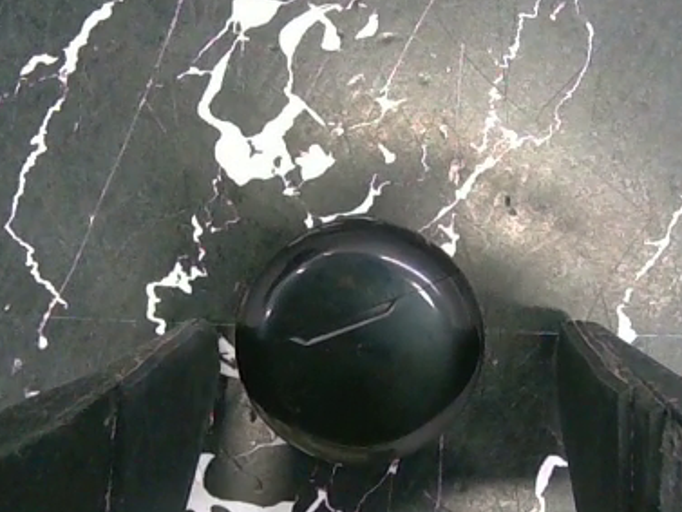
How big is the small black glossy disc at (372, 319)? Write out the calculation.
True size ≈ 4.7 cm
Endpoints: (291, 443), (426, 239)
Apparent size = sqrt((426 - 291)^2 + (443 - 239)^2) = 245 px
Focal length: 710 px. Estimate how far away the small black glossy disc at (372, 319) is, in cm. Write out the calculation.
Depth = focal length * true size / apparent size = 710 * 4.7 / 245 = 13.6 cm
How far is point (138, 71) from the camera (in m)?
0.148
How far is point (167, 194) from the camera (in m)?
0.151
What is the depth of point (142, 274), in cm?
15.2
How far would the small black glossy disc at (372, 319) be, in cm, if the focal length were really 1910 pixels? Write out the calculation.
Depth = focal length * true size / apparent size = 1910 * 4.7 / 245 = 36.6 cm
